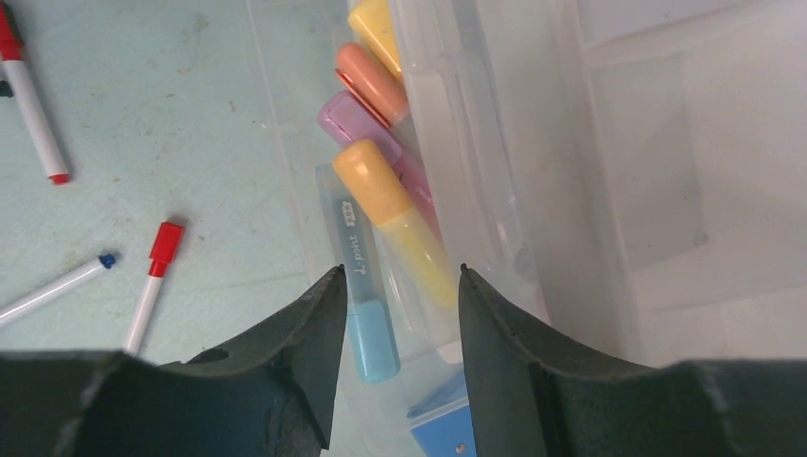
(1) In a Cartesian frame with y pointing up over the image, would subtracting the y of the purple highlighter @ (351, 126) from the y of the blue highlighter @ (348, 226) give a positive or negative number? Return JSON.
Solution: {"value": "negative"}
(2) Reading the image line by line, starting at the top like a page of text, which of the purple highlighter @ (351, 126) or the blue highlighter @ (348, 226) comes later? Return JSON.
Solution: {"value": "the blue highlighter"}
